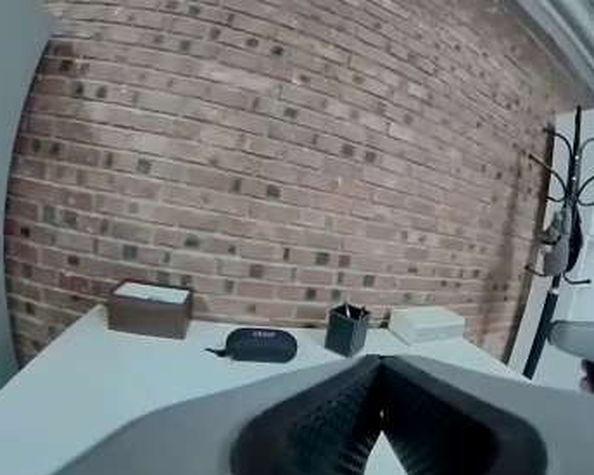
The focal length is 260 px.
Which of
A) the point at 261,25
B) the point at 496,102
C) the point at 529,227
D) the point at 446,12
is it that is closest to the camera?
the point at 261,25

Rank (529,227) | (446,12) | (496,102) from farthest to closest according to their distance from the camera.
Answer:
1. (529,227)
2. (496,102)
3. (446,12)

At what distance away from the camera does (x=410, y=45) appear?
759 mm

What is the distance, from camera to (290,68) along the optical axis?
72.0cm

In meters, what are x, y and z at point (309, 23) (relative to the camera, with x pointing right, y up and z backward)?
(-0.002, 0.677, -0.701)

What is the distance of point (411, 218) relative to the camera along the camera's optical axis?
0.861 metres

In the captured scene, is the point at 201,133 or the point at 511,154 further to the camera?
the point at 511,154

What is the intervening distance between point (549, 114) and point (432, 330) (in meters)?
1.416

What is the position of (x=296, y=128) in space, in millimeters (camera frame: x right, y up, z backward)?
(-13, 321, -754)

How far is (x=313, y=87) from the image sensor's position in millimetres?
741

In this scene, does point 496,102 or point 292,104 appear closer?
point 292,104

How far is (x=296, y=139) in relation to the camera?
2.487 ft

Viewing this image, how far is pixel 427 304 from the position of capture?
92.9 cm

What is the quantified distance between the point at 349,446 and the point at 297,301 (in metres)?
0.766

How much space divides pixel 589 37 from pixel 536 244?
4.726 ft

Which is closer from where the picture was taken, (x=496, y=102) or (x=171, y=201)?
(x=171, y=201)

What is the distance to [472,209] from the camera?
0.906m

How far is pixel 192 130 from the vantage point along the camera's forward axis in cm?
71.0

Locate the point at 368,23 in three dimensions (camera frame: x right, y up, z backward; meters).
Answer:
(0.198, 0.746, -0.725)

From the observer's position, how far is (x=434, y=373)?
0.264 ft

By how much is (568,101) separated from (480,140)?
1041 mm

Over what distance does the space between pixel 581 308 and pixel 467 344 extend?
2.446 ft

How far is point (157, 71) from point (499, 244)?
1.463 meters
